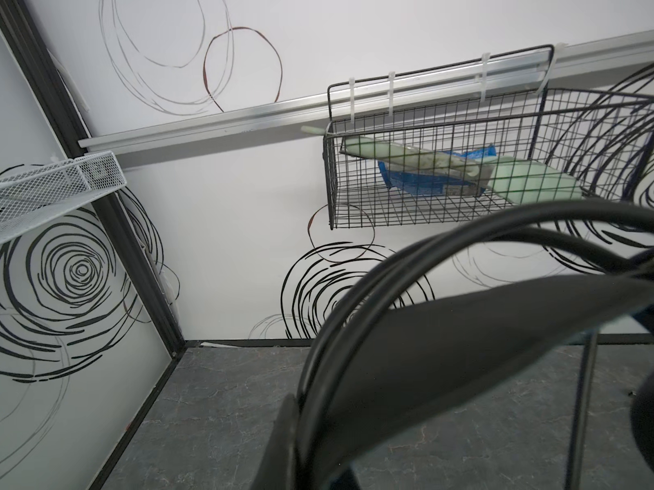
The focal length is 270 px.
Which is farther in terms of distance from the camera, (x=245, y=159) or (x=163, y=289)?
(x=163, y=289)

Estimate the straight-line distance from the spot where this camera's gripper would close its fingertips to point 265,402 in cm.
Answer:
43.7

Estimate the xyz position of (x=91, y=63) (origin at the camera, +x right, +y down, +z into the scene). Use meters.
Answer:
(-0.368, -0.264, 0.402)

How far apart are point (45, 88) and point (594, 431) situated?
909 mm

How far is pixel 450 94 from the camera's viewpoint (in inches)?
14.21

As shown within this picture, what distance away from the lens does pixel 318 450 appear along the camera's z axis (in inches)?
2.45

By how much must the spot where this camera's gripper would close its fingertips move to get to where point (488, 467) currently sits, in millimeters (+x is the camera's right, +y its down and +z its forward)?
(213, 215, 271)

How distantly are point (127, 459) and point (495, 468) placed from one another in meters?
0.531

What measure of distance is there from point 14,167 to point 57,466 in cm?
41.6

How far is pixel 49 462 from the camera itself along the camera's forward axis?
363 millimetres

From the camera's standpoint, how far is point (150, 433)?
43.6cm

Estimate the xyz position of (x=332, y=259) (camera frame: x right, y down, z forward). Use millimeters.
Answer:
(7, 28, 538)

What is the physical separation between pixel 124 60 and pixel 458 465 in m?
0.719

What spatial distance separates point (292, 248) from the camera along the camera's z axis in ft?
1.753

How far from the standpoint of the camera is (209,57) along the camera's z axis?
393mm

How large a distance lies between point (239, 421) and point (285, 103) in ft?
1.540

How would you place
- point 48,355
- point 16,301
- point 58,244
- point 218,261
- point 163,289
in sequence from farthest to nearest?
point 163,289, point 218,261, point 58,244, point 48,355, point 16,301

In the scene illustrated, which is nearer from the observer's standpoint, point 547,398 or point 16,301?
point 16,301

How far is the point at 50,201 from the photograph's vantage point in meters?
0.345

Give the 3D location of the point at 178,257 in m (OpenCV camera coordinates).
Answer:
(-0.320, 0.025, 0.565)

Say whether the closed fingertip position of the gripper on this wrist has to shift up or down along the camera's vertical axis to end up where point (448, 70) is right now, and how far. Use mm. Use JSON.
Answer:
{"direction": "up", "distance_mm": 254}

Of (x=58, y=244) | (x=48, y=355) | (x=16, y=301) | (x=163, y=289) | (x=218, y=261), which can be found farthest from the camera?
(x=163, y=289)

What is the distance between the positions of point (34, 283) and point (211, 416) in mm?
332

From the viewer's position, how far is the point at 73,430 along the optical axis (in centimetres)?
40.0

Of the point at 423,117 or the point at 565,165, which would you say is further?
the point at 565,165

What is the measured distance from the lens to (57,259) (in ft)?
1.317

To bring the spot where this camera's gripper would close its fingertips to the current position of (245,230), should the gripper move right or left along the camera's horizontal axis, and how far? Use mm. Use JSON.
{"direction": "left", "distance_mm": 154}
